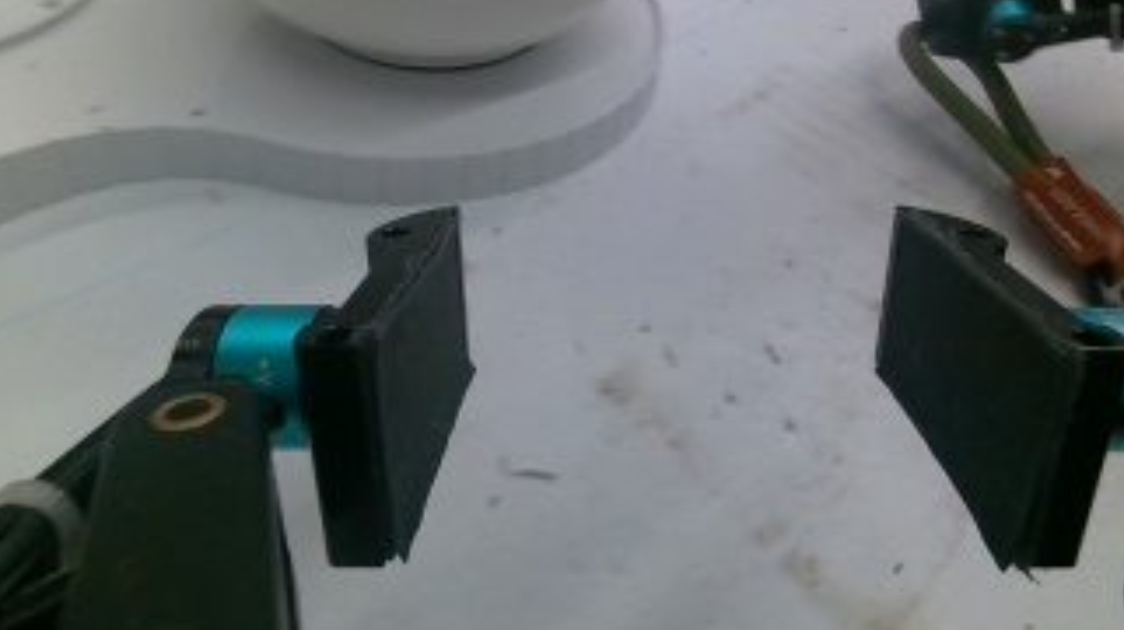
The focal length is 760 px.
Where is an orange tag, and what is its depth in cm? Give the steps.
Pixel: (1076, 215)
Opposite edges: (1057, 245), (1102, 200)
Span in the image = sqrt((1102 - 1057)^2 + (245 - 200)^2) = 64 px
Physical span: about 1.8 cm
Distance = focal length * physical span / span in the image = 760 * 1.8 / 64 = 21.4 cm
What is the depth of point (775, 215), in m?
0.219
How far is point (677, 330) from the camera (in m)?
0.182
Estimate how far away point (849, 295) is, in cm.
20.1
